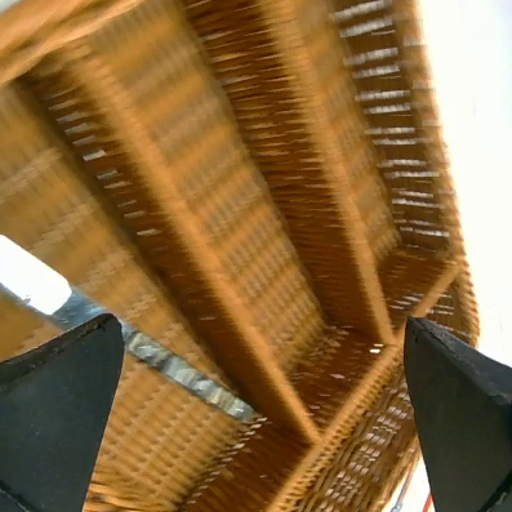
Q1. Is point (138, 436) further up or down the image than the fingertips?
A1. down

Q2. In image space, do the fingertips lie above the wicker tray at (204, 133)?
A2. no

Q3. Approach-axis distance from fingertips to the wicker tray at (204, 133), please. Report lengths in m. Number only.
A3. 0.139

